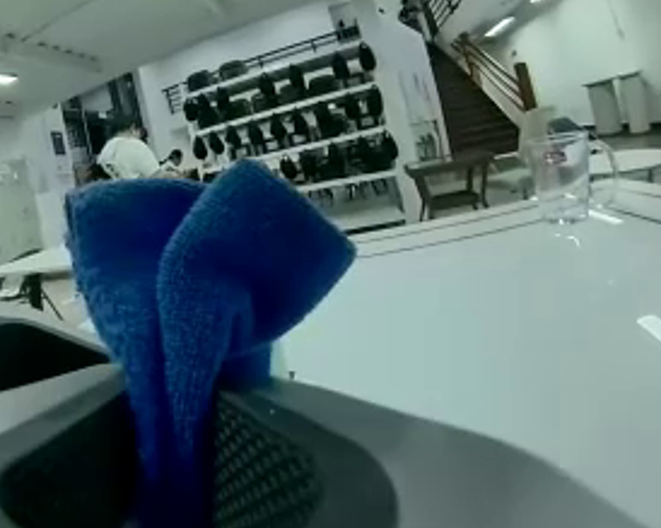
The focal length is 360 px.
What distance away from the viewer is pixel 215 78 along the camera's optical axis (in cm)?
329.6

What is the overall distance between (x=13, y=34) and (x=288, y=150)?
302.5 cm

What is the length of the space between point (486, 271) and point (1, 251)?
204.33 inches

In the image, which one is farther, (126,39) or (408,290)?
(126,39)

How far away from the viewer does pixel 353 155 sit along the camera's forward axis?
3.402 m

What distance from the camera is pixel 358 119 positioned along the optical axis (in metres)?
3.313

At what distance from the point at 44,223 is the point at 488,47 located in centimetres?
754.8

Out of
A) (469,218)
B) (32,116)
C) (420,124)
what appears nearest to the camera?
(469,218)

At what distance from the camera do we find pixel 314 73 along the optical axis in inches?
126.97

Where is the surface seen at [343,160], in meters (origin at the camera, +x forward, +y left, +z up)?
(3.421, -0.152, 0.948)

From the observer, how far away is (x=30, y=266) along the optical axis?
1.058 meters

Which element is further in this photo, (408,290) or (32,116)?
(32,116)

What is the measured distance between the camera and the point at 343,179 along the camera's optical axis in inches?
135.68

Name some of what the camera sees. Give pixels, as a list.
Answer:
- blue cloth (199, 278)
- white table (560, 353)

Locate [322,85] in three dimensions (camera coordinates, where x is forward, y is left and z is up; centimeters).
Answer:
(319.6, -0.4, 161.9)

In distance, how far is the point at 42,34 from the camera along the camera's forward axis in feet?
7.635

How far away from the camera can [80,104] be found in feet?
12.716

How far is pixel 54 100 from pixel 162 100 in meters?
1.615
